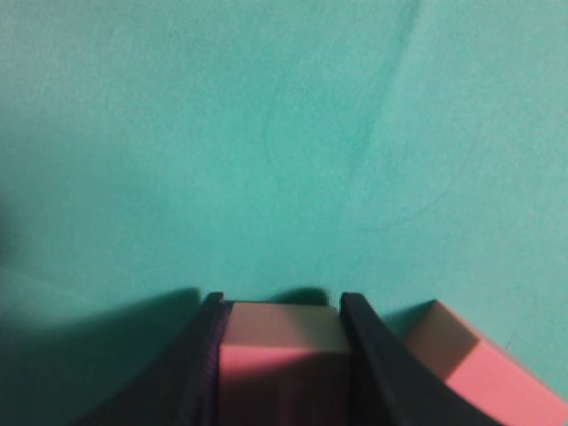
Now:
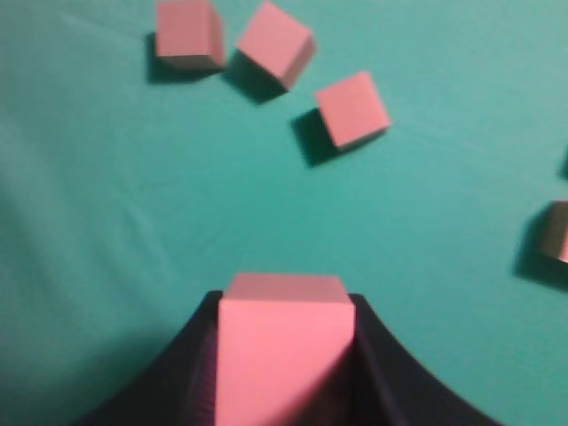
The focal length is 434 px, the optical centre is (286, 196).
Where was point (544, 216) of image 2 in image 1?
out of view
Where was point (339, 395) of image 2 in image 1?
moved
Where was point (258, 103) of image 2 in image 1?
out of view
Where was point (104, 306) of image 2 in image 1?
out of view
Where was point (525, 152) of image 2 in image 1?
out of view
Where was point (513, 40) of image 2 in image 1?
out of view
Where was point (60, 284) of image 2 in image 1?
out of view
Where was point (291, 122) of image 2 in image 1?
out of view
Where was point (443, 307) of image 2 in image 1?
out of view
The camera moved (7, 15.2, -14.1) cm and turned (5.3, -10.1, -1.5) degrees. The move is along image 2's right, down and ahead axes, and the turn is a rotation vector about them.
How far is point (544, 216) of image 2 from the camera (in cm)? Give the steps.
Same point in image 1: out of view, so can't triangulate
Depth ≈ 23.8 cm
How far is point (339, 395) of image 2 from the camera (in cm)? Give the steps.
Same point in image 1: it moved, so can't triangulate
Depth ≈ 10.0 cm
